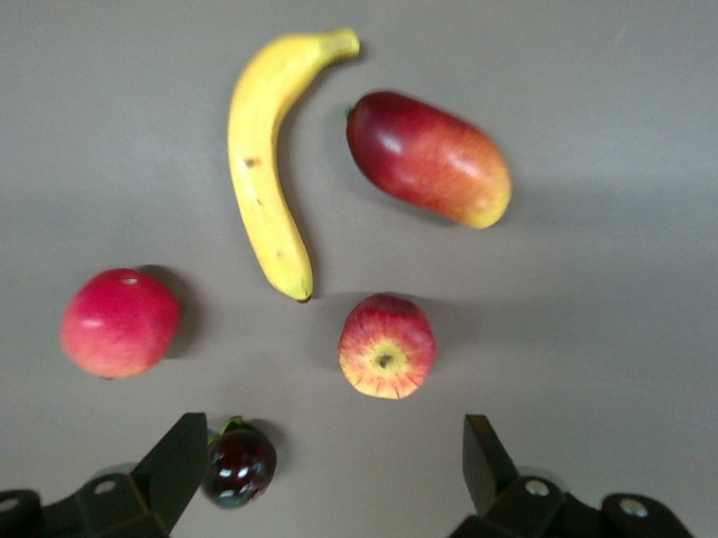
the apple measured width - 0.06 meters
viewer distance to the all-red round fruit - 0.29 meters
